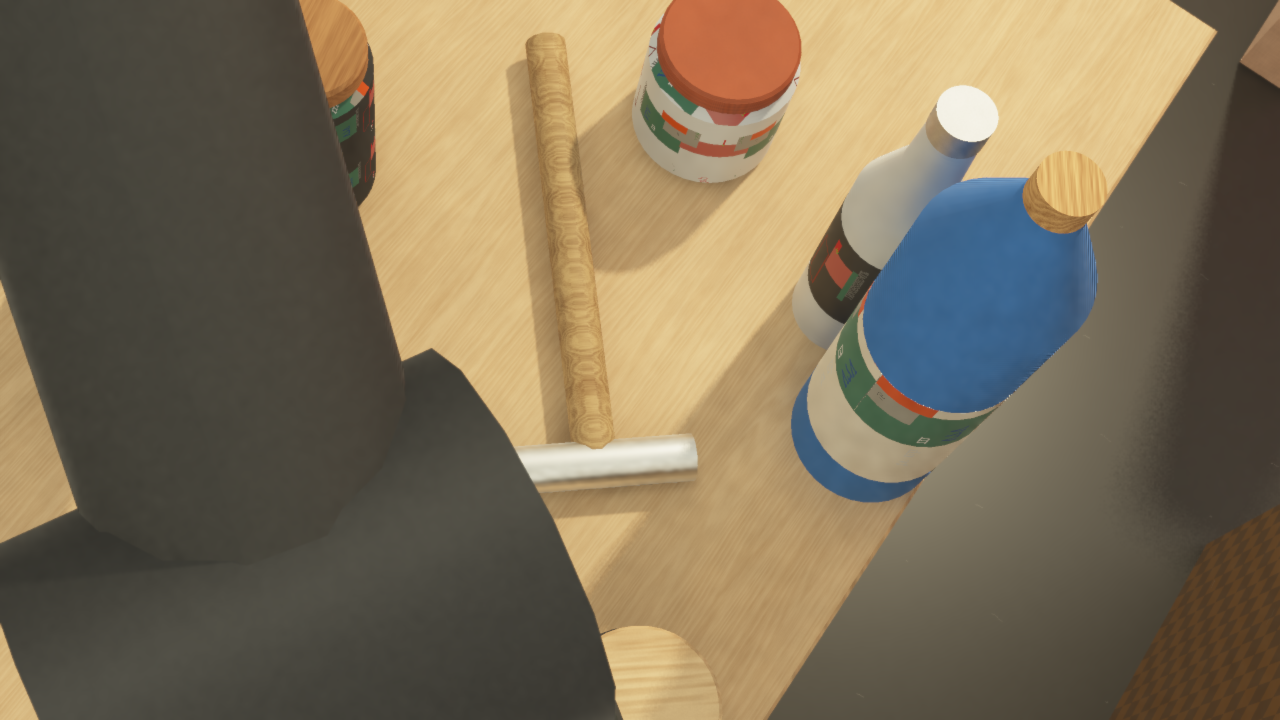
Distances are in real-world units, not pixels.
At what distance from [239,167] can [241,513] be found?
0.07 meters

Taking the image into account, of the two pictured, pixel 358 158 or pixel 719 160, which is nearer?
pixel 358 158

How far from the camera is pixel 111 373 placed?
1.115 feet

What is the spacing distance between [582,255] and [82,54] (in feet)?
1.99

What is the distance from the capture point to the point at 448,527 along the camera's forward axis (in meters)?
0.36

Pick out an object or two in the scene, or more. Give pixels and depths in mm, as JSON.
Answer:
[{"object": "hammer", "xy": [580, 312], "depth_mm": 910}]

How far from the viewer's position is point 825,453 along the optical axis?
88.8cm

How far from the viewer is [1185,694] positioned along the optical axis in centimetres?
139.0

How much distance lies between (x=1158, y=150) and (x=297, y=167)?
159.9 centimetres

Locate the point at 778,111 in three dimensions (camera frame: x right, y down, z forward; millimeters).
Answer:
(79, -143, 919)

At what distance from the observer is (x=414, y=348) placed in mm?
915

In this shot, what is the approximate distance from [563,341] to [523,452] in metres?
0.07

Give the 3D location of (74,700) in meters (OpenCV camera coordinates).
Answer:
(-0.117, 0.071, 0.332)

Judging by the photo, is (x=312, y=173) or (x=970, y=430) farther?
(x=970, y=430)

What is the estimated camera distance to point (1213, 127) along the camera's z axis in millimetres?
1817

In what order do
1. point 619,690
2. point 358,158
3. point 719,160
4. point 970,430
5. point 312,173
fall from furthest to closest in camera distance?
1. point 719,160
2. point 358,158
3. point 970,430
4. point 619,690
5. point 312,173

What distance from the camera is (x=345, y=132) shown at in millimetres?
846

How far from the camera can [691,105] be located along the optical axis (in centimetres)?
90.7
